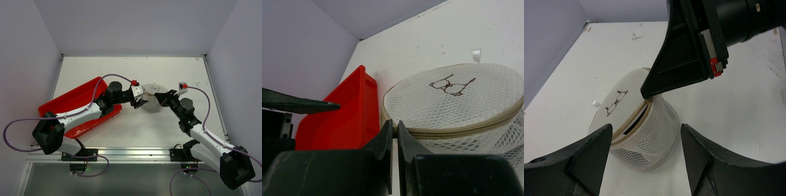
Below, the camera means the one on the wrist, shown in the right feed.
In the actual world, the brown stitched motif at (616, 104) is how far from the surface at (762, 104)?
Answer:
My estimate is 31.4 cm.
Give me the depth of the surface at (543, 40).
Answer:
Estimated at 55.6 cm.
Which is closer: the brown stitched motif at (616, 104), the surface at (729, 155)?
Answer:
The closer one is the surface at (729, 155).
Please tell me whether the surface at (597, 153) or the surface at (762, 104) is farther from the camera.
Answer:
Looks like the surface at (762, 104).
